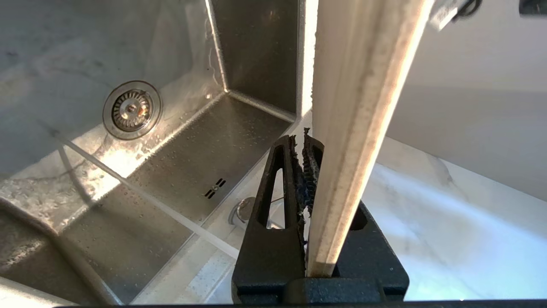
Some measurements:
<question>Ignore everything else; how wide is the sink drain at (x=131, y=109), in centimetres?</question>
<answer>10.8</answer>
